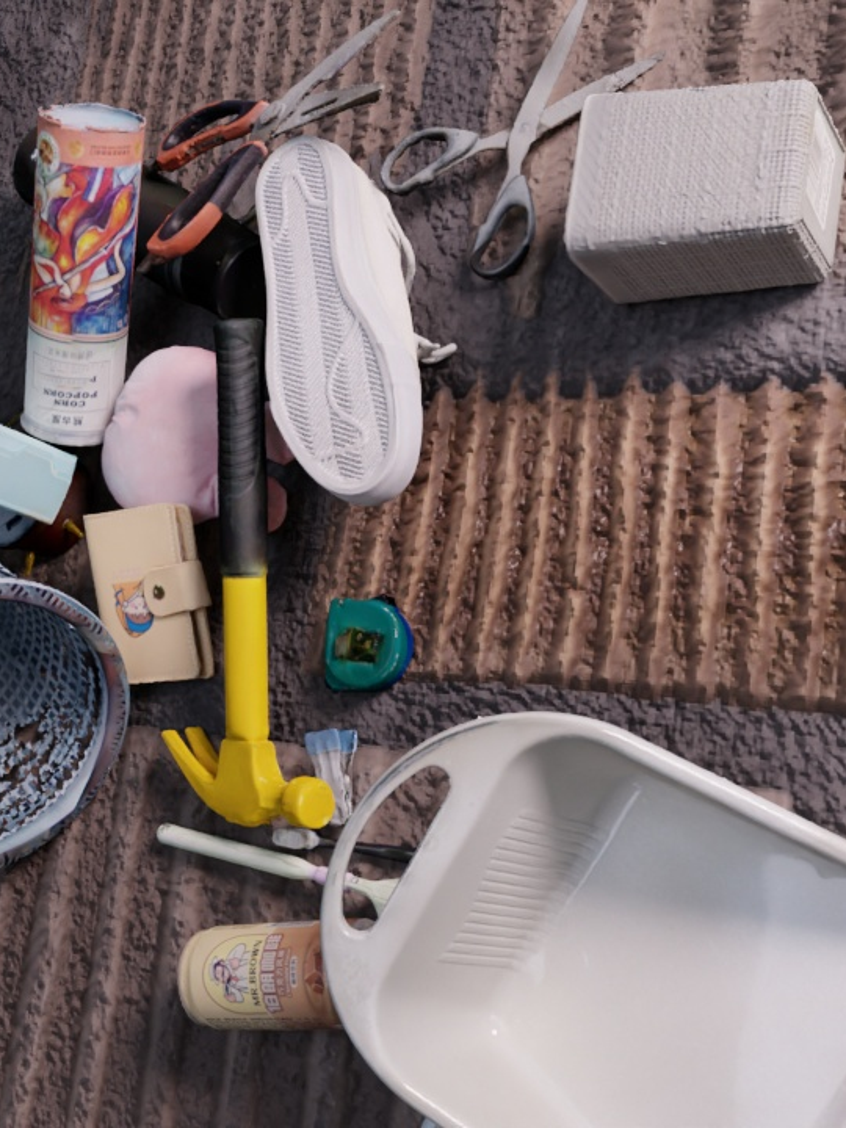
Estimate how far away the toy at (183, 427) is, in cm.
93.0
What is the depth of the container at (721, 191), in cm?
73.6
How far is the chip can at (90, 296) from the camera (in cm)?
95.3
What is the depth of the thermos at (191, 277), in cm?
100.4
